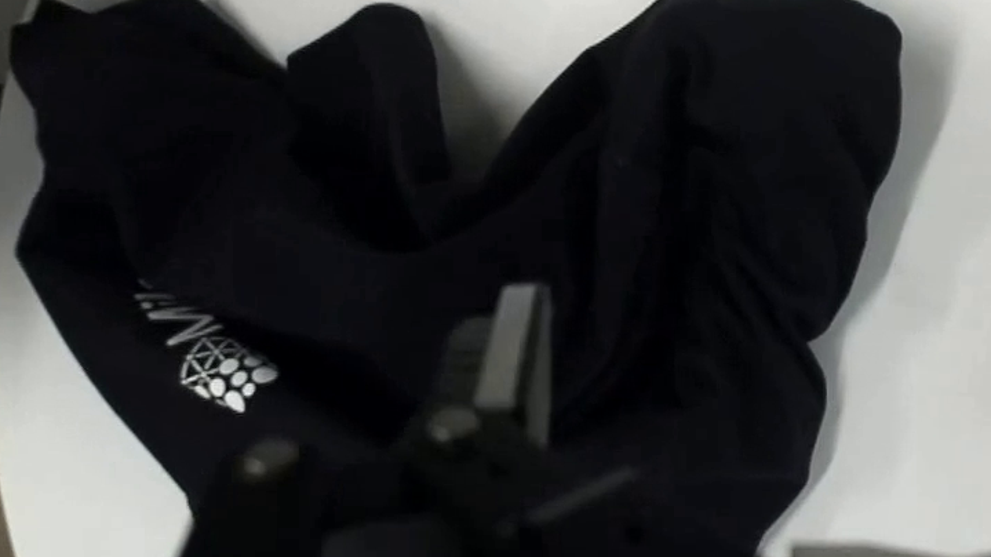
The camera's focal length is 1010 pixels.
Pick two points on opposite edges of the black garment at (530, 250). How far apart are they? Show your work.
Physical size ≈ 33.1 cm
Opposite edges: (25, 224), (855, 268)
Size in pixels = √((855 − 25)² + (268 − 224)²) = 831 px
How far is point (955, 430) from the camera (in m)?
0.389
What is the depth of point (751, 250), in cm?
37.6
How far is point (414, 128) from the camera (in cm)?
39.5
